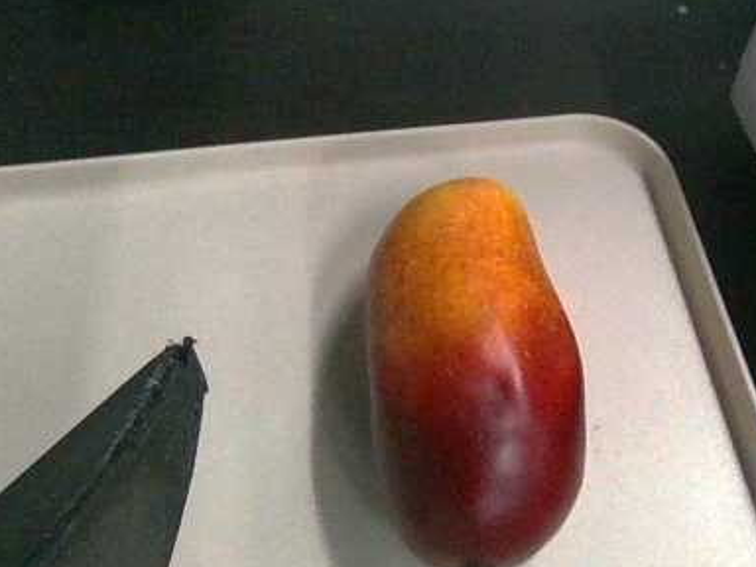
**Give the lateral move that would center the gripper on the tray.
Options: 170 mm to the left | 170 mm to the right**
170 mm to the left

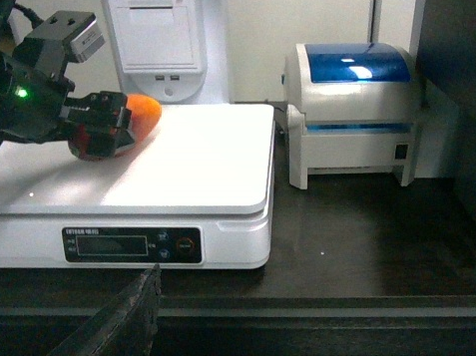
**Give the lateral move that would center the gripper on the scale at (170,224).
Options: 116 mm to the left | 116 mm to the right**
116 mm to the left

